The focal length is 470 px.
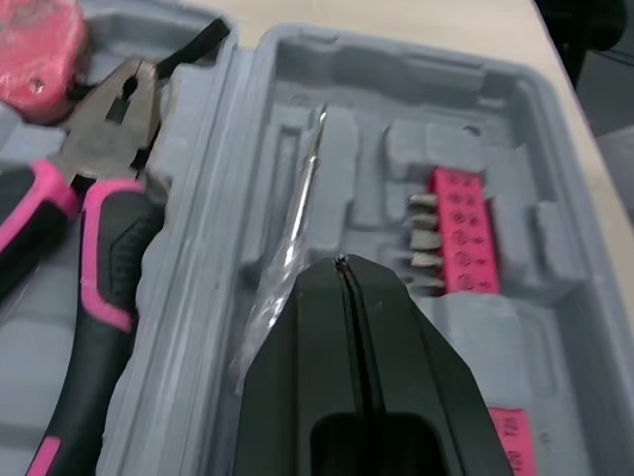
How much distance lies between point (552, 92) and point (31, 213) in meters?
0.19

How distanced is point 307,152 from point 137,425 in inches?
3.81

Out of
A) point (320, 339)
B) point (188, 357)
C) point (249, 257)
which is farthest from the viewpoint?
point (249, 257)

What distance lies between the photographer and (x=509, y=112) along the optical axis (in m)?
0.20

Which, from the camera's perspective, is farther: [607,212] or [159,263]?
[607,212]

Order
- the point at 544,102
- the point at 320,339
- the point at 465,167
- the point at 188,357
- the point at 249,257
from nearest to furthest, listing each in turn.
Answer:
1. the point at 320,339
2. the point at 188,357
3. the point at 249,257
4. the point at 465,167
5. the point at 544,102

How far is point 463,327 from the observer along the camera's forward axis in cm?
12.9

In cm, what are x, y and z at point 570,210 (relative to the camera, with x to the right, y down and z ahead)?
(8.5, -0.9, 15.9)

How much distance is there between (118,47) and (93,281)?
112mm

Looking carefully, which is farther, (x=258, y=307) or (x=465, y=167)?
(x=465, y=167)

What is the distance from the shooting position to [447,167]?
161 millimetres

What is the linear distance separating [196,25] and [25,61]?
0.07 m

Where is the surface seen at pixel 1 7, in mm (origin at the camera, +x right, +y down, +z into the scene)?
(-118, -86, 169)

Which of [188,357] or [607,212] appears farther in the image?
[607,212]

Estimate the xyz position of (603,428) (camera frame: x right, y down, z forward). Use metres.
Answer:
(0.075, 0.050, 0.123)

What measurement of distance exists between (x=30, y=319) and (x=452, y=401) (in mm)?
113

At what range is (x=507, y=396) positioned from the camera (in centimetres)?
12.0

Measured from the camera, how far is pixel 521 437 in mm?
115

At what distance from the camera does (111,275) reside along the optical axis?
0.12 meters

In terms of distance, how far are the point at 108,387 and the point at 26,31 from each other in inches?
5.31

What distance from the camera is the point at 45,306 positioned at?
4.93 inches

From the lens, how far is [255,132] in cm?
15.5

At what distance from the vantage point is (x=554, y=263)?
14.8 centimetres
